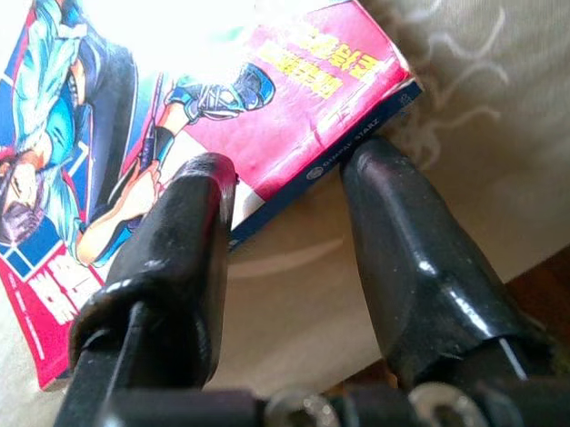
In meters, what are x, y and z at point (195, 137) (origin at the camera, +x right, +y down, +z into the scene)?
(-0.029, -0.024, 0.117)

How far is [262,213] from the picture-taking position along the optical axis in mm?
105

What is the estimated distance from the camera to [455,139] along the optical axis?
8.9cm

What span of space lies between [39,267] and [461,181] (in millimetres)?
174

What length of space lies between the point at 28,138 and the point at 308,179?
5.68 inches

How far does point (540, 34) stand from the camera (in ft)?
0.259

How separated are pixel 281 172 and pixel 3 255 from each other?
6.30 inches

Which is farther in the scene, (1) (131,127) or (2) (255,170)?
(1) (131,127)

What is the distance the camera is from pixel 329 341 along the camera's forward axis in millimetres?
120

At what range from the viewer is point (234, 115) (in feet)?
0.355

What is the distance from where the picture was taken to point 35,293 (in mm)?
164

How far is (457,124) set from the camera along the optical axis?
0.288ft

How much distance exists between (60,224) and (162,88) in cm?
7.8

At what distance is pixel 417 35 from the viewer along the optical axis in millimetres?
88

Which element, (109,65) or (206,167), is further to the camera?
(109,65)

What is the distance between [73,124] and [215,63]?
78mm

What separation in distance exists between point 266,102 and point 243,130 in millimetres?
11

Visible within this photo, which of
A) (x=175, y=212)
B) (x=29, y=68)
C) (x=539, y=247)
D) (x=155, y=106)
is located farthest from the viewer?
(x=29, y=68)

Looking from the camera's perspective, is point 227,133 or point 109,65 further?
point 109,65

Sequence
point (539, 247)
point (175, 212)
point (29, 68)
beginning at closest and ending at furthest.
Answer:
point (175, 212) → point (539, 247) → point (29, 68)

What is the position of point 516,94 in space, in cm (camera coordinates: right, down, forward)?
(5.4, -2.7, 8.3)

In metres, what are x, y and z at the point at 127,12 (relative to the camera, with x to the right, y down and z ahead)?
(-0.059, -0.076, 0.134)

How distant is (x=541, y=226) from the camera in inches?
3.45
